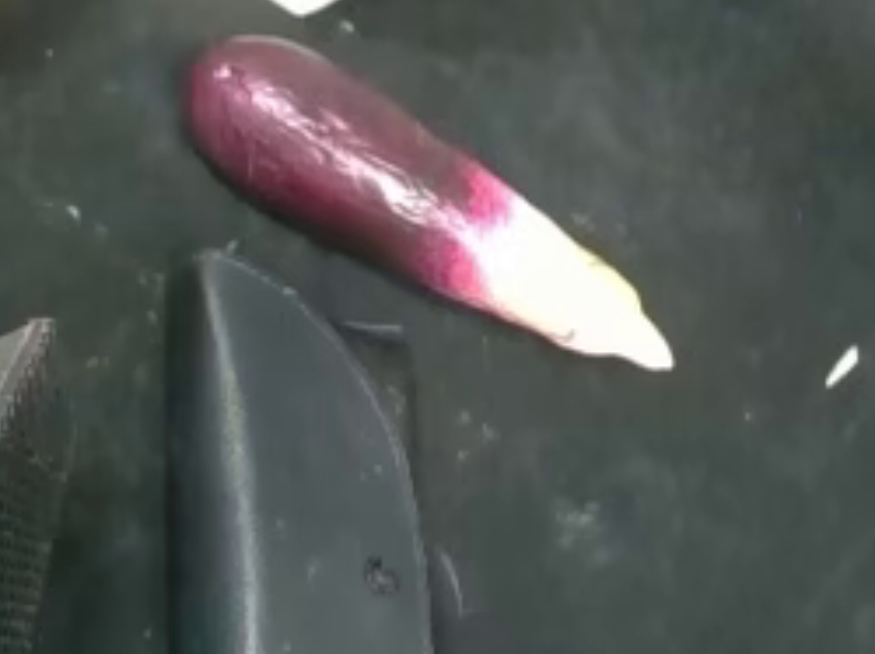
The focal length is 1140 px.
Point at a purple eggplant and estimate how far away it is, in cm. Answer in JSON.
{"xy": [302, 138], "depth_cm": 32.3}
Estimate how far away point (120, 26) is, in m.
0.354
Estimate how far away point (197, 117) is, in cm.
33.2
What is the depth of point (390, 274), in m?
0.351
